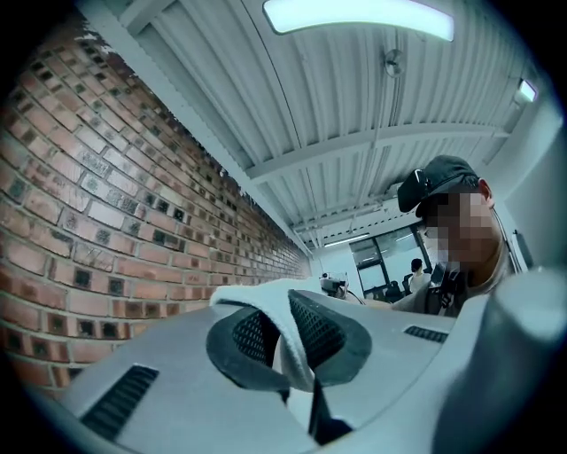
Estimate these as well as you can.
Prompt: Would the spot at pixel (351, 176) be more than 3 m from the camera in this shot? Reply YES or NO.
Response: NO

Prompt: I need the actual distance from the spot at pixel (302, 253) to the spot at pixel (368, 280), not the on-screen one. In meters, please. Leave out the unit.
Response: 2.40

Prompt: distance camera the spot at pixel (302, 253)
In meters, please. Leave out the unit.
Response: 3.32

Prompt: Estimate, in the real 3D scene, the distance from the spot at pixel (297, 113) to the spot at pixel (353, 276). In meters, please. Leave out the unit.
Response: 4.10

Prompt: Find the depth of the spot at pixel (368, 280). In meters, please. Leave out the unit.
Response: 3.58

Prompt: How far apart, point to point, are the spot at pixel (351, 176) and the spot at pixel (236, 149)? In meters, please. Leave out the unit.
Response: 1.60

